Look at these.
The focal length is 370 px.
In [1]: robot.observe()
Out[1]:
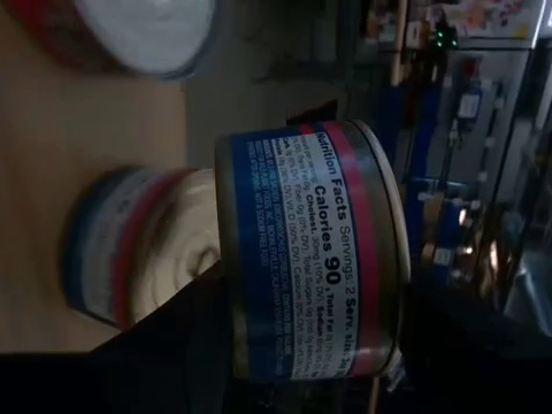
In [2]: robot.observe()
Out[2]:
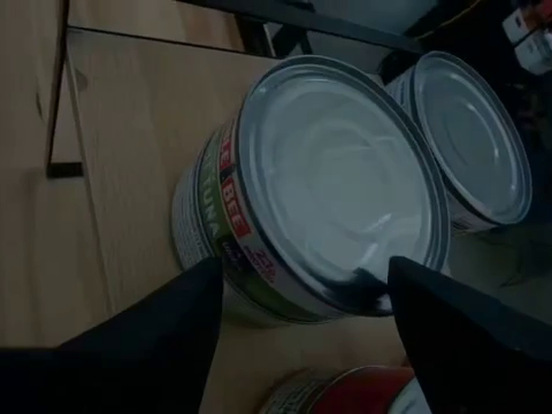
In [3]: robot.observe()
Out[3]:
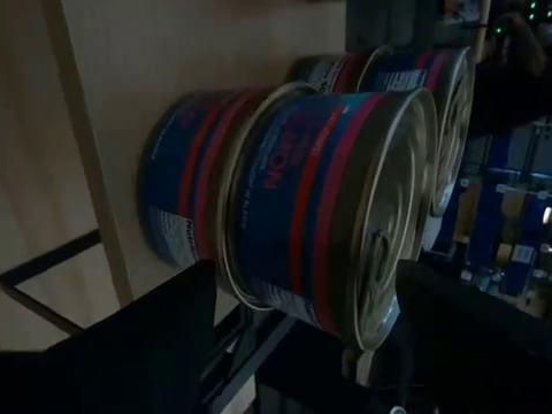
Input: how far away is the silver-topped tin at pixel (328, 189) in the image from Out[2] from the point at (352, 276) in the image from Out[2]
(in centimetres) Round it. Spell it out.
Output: three centimetres
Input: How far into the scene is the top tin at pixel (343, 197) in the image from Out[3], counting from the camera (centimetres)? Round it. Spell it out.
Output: ten centimetres
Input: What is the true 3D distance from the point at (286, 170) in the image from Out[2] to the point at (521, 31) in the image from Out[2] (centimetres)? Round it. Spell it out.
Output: two hundred fifty-one centimetres
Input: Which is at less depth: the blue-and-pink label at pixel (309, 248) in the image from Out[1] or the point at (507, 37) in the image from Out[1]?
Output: the blue-and-pink label at pixel (309, 248) in the image from Out[1]
